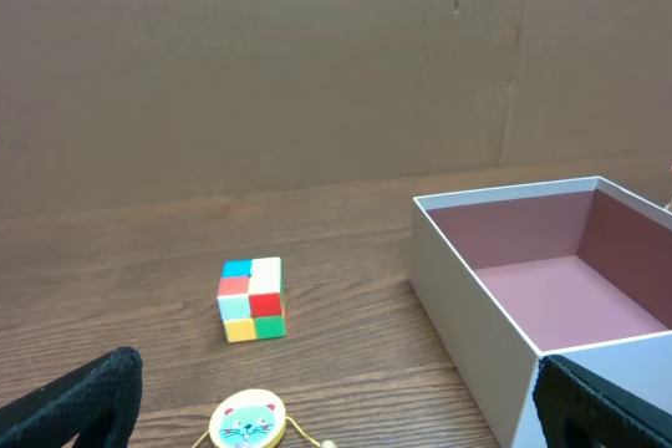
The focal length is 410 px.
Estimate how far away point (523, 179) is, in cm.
61.0
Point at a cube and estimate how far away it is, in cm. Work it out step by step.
Position in the image: (249, 286)
Edge pixels: (247, 259), (253, 338)
Size in the image = √((253 - 247)² + (338 - 259)²) = 79 px
Actual size ≈ 6.7 cm
Depth = focal length · actual size / size in the image = 410 · 6.7 / 79 = 34.8 cm
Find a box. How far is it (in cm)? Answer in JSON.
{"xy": [559, 269], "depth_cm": 41.1}
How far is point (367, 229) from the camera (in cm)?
49.8
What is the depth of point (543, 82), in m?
0.607
